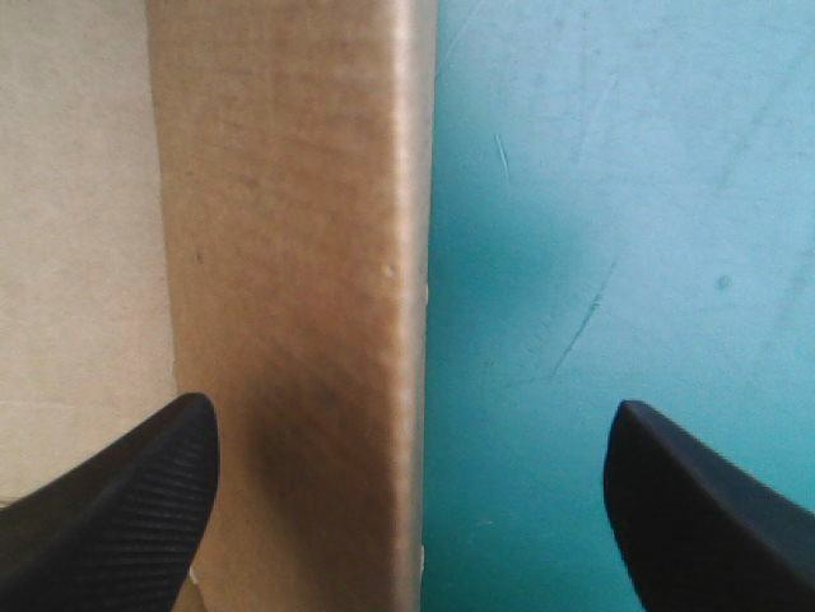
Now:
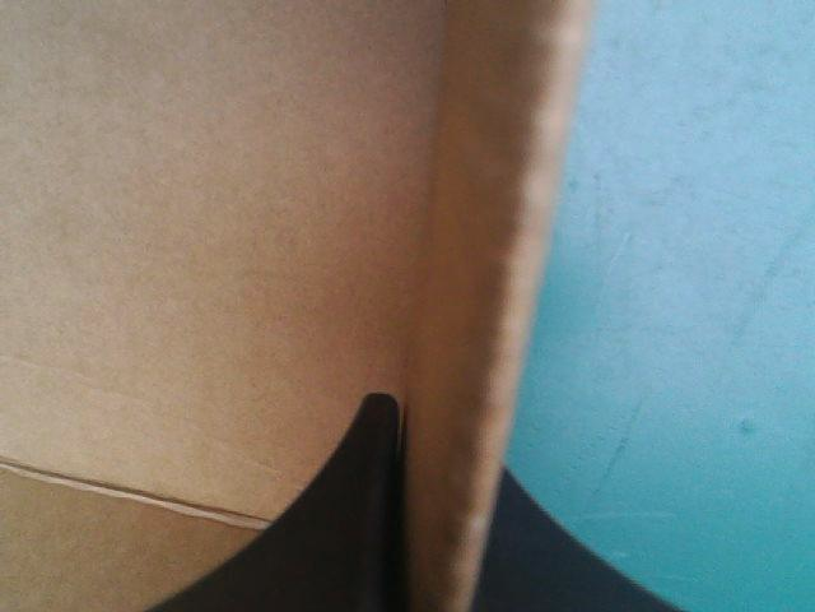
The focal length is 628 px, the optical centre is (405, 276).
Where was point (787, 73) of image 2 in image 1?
out of view
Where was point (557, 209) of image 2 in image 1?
[542, 48]
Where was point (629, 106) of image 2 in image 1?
out of view
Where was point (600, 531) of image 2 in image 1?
[571, 389]
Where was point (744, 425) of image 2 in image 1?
[721, 281]
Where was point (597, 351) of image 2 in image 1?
[577, 204]
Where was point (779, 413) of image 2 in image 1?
[756, 269]
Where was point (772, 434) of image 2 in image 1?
[747, 290]
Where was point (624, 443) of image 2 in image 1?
[599, 299]
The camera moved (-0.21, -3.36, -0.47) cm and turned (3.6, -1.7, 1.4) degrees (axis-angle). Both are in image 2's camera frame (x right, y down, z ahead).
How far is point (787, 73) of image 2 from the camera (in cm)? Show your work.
Same point in image 1: out of view, so can't triangulate
Depth by eye ≈ 17.2 cm
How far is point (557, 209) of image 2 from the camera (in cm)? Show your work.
Same point in image 1: (542, 48)
Lens distortion: small
With the camera's turn undone = (542, 48) rotated by (-3.6, 1.7, -1.4) degrees = (554, 87)
Parallax in y = 87 - 209 = -122 px
Pixels from centre = 87 - 276 = -189 px
Depth = (focal length · move down - pixels from centre · move ahead) / parallax = (628 · (-3.36) - (-189) · (-0.47)) / (-122) = (-2110.08 - 88.83) / (-122) = -2198.91 / (-122) = 18.0 cm
